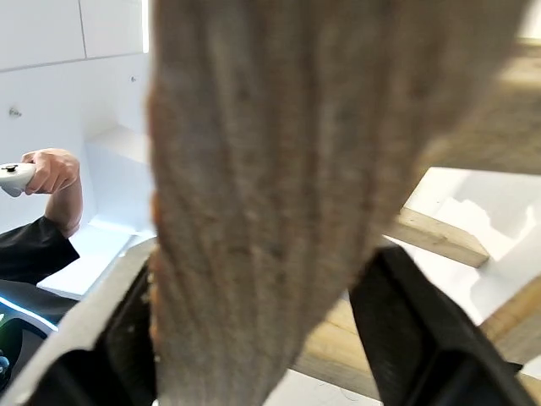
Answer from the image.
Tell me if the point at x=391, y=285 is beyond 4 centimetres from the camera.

yes

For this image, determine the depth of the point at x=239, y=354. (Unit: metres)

0.068 metres

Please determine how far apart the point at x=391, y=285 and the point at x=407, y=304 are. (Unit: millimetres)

5 millimetres

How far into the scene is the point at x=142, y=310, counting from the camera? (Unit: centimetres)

6.2 centimetres

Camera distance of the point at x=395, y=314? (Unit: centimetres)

6.4 centimetres

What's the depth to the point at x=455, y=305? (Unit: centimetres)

6.3 centimetres

